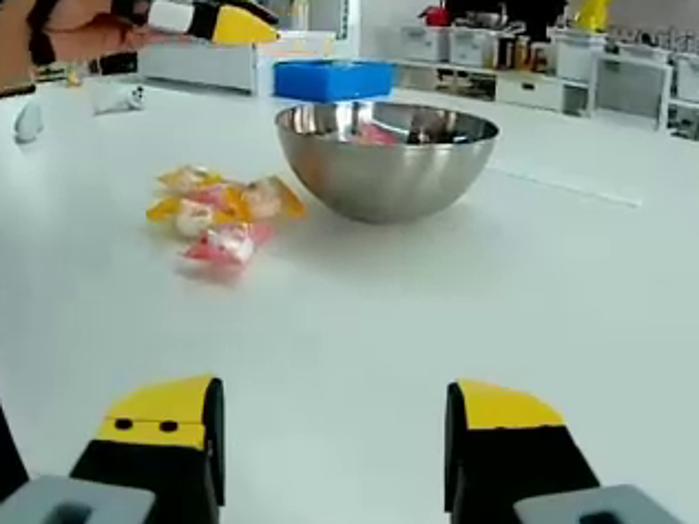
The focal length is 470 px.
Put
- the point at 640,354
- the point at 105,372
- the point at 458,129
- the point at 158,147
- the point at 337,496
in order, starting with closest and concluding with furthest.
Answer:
the point at 337,496
the point at 105,372
the point at 640,354
the point at 458,129
the point at 158,147

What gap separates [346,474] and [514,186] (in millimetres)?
432

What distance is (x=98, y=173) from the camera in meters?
0.512

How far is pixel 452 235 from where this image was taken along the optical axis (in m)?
0.403

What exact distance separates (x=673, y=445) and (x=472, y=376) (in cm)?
11.7

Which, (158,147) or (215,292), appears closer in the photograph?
(215,292)

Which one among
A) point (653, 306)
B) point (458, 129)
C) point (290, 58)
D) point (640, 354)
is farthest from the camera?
point (290, 58)

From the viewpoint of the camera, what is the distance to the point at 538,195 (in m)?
0.498

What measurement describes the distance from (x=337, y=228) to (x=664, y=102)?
85.61 inches

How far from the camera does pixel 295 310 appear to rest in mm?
292

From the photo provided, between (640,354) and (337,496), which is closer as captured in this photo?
(337,496)

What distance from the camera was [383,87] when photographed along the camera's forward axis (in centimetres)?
115.4

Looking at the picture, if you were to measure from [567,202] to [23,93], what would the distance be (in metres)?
1.555

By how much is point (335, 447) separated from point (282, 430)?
0.026 m

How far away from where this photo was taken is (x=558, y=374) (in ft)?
0.775

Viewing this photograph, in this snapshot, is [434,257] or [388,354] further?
[434,257]

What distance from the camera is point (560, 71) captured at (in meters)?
2.117

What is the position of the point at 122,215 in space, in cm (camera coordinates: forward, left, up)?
(40.6, 21.5, 3.6)

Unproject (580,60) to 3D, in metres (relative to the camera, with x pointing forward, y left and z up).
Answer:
(2.013, -1.201, 0.971)

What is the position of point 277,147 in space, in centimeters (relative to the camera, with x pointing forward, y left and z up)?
(65.4, 10.4, 16.5)

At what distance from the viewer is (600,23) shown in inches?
76.51

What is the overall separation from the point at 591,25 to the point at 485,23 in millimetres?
744

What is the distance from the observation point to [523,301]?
30.6cm
